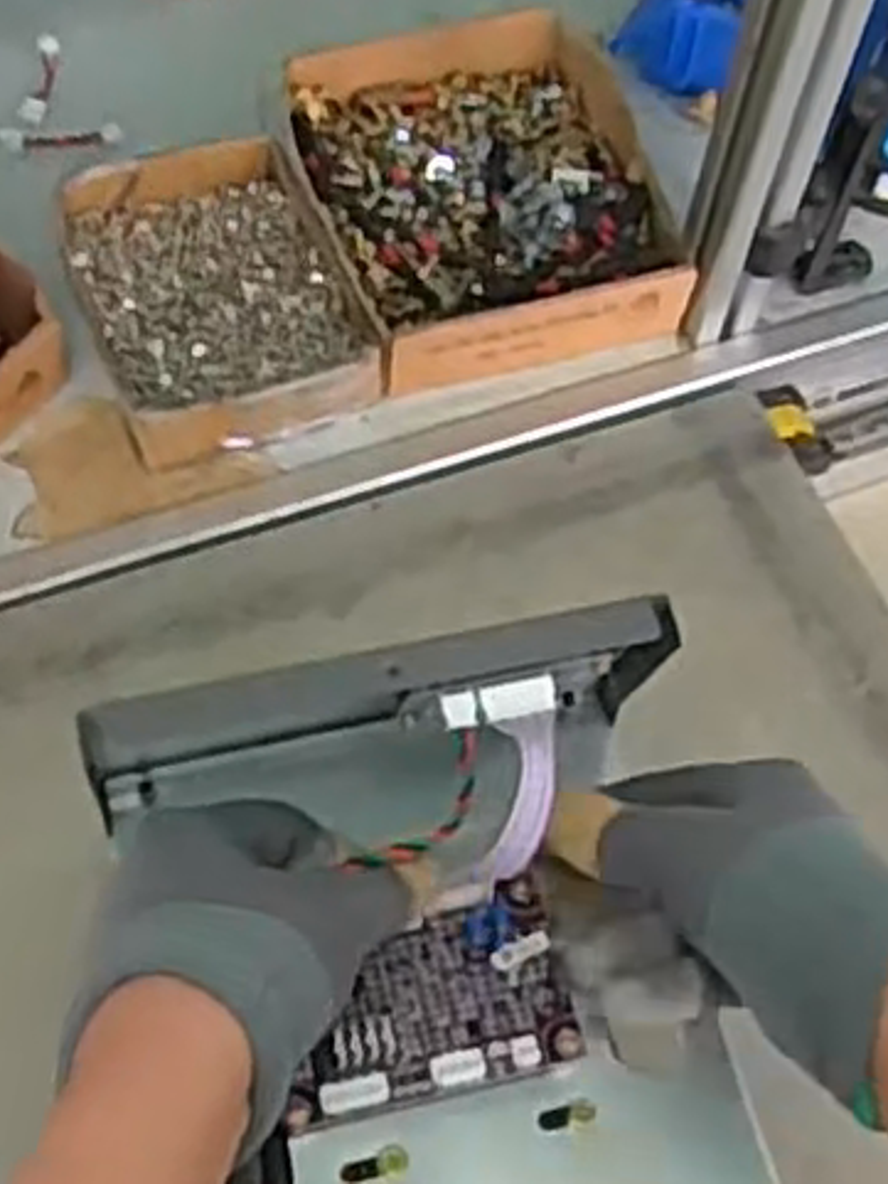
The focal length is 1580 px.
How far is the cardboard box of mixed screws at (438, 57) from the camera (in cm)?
91.8
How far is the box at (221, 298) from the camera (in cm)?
86.6
